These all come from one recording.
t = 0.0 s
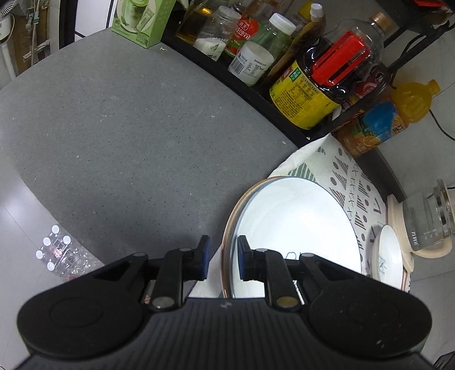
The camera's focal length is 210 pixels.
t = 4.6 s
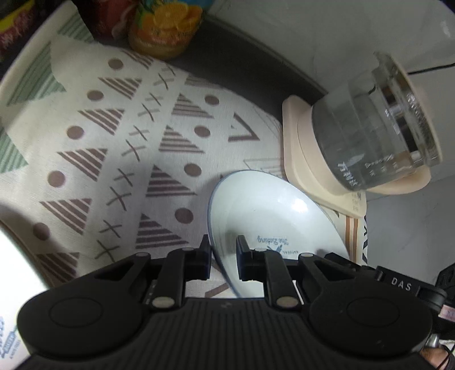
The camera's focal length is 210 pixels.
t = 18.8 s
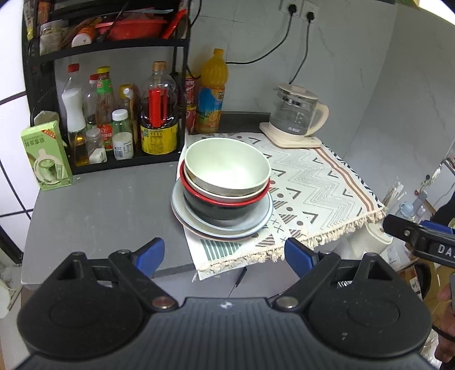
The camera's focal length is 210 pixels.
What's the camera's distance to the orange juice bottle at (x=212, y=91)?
56.4 centimeters.
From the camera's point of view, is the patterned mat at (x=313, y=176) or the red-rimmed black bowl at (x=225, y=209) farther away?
The patterned mat.
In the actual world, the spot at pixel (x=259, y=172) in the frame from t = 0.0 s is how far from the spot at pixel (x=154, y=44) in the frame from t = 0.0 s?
26.2 centimeters.
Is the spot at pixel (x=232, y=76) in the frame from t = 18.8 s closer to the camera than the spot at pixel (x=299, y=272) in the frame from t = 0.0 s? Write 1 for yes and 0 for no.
0
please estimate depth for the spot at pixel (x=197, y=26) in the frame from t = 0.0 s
25.6 centimeters.
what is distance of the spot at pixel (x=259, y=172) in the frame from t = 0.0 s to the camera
26.6 centimeters.
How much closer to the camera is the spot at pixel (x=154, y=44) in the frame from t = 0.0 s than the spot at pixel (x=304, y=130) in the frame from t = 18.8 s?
39.3 centimeters.
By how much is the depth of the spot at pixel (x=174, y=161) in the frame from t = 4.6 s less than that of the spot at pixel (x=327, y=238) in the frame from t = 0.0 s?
3.2 centimeters.
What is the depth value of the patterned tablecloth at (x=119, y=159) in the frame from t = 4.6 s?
16.4 centimeters.
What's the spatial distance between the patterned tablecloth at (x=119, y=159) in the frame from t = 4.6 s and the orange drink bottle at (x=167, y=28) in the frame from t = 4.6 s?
14.2 centimeters.
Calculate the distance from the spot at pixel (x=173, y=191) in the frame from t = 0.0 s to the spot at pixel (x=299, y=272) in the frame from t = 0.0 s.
14.7 centimeters.
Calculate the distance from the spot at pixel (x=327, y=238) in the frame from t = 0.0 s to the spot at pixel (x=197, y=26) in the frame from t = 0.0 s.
35.4 centimeters.
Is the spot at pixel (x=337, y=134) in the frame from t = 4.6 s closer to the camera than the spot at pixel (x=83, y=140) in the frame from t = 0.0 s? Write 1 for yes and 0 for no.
0
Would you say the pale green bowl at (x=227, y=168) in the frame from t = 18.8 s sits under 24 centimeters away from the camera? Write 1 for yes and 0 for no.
0
